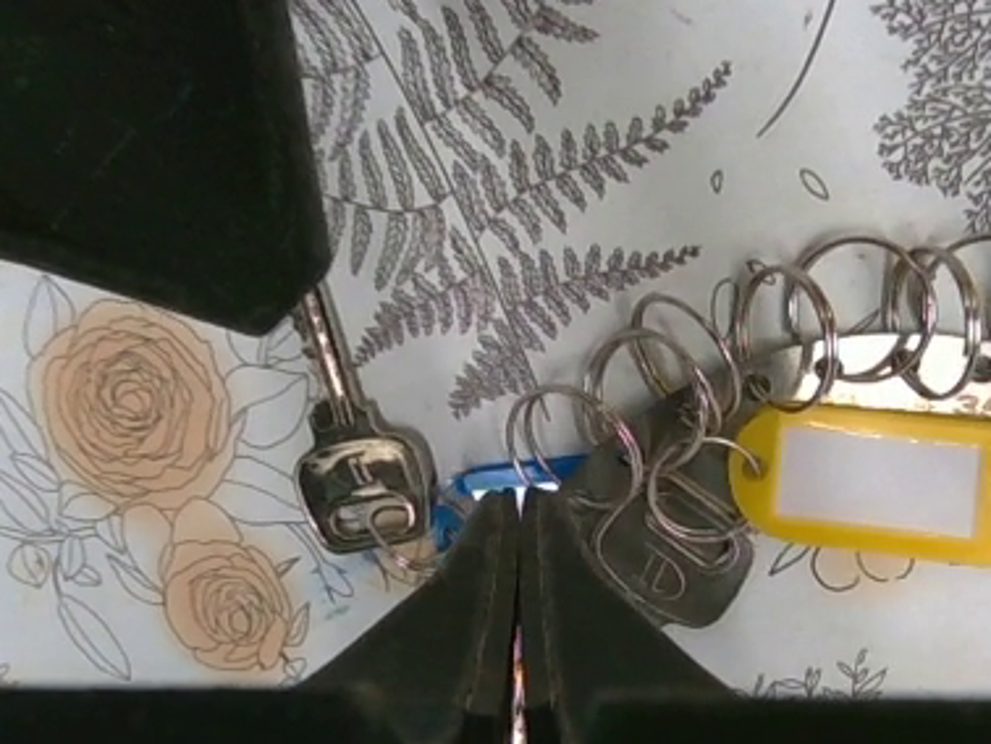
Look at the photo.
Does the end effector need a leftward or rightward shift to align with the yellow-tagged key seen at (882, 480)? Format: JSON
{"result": "right"}

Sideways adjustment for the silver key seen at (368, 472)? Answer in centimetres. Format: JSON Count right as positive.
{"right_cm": -2.7}

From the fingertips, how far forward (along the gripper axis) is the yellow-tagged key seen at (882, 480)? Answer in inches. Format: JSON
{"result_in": 0.4}

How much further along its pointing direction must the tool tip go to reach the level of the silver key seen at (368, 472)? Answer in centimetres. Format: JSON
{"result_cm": 2.2}

